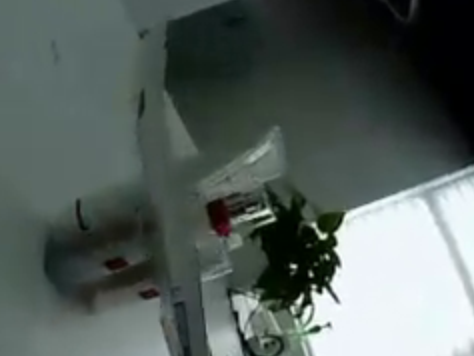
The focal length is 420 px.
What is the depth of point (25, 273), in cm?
25.8
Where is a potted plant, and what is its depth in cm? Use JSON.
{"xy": [297, 263], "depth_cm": 117.9}
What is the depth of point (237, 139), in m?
2.922
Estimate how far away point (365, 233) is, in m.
2.565
